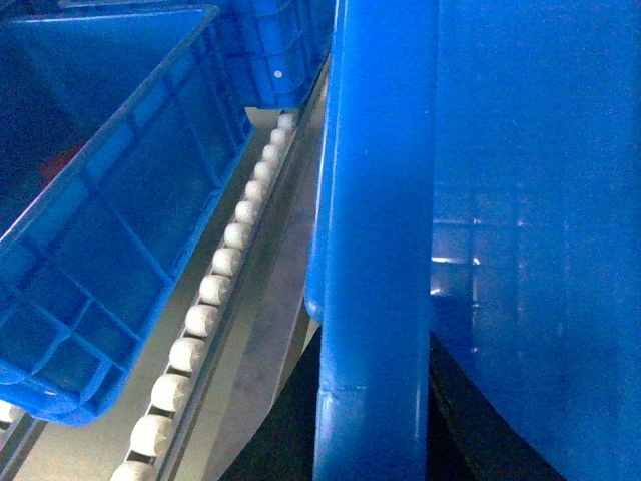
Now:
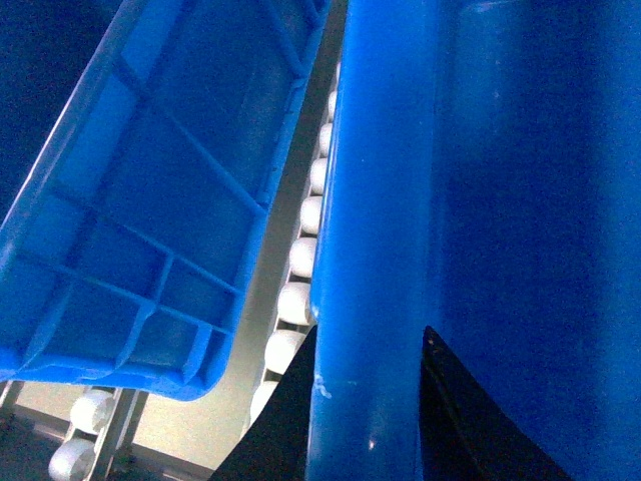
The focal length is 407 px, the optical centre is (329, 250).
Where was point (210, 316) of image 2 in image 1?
[113, 354]
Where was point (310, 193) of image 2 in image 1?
[212, 272]
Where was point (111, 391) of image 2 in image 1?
[3, 427]
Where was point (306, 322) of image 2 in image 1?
[192, 369]
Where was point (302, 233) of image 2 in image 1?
[200, 301]
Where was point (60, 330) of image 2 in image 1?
out of view
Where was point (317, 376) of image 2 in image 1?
on the gripper
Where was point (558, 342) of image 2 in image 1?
hidden
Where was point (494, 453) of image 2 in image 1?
on the gripper
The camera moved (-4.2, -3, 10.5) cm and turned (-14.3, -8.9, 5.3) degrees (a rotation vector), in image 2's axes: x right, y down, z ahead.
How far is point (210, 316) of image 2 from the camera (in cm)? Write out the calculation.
Same point in image 1: (113, 354)
Lens distortion: small
Without the rotation = (113, 354) rotated by (14.3, 8.9, -5.3) degrees = (199, 262)
Disparity in y = 262 - 316 = -54 px
Pixels from centre = 262 - 250 = 12 px
Depth = (focal length * move down - pixels from centre * move ahead) / disparity = (407 * (-3) - 12 * 10.5) / (-54) = (-1221 - 126) / (-54) = -1347 / (-54) = 24.9 cm
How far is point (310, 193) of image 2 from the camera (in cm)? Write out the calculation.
Same point in image 1: (212, 272)
Lens distortion: small
Without the rotation = (212, 272) rotated by (14.3, 8.9, -5.3) degrees = (275, 178)
Disparity in x = 275 - 310 = -35 px
Pixels from centre = 275 - 329 = -54 px
Depth = (focal length * move right - pixels from centre * move ahead) / disparity = (407 * (-4.2) - (-54) * 10.5) / (-35) = (-1709.4 - (-567)) / (-35) = -1142.4 / (-35) = 32.6 cm
